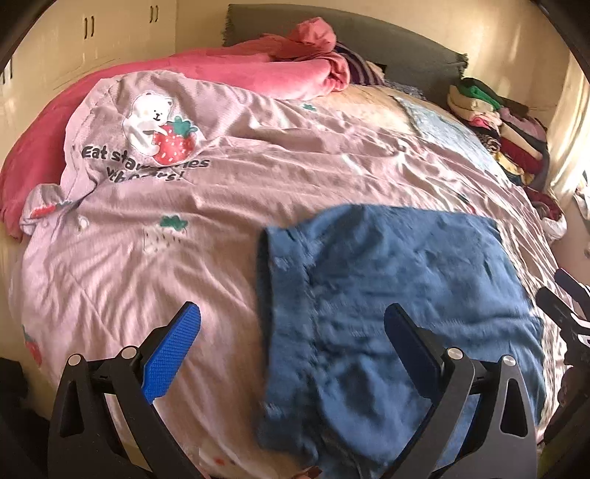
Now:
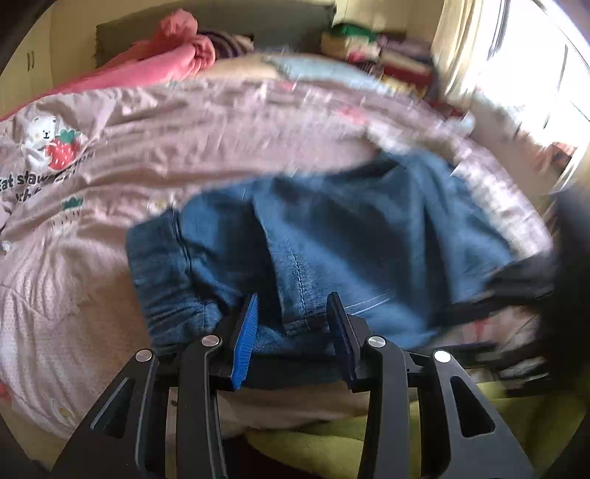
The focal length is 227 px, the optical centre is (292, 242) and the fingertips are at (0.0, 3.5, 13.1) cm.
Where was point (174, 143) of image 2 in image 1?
[305, 203]
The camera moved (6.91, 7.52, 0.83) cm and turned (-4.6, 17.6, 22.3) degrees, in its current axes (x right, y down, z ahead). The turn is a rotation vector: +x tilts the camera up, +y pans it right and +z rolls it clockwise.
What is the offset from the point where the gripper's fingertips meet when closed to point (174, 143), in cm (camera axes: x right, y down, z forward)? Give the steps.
In image 1: (305, 203)
Lens distortion: too large to triangulate
Estimated depth ≈ 25.4 cm
Right of the camera ≈ -15.9 cm
Down from the camera ≈ -13.3 cm
From the fingertips = (right, down, depth) - fingertips = (-15.9, -13.3, 25.4) - (0.0, 3.5, 13.1) = (-15.9, -16.8, 12.3) cm
Between the fingers? no
